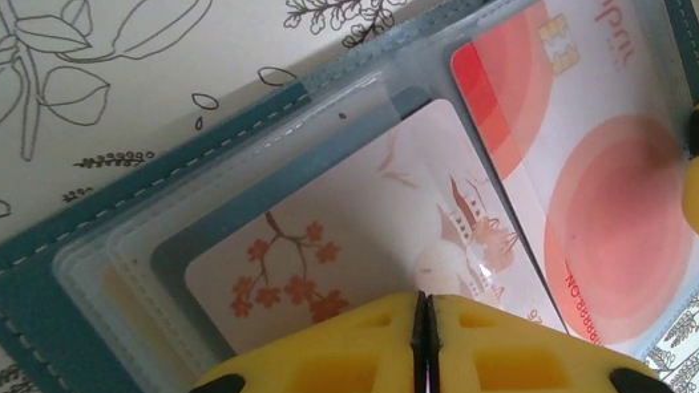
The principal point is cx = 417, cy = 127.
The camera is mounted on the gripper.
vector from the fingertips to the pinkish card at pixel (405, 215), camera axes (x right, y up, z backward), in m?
(-0.004, 0.018, -0.003)
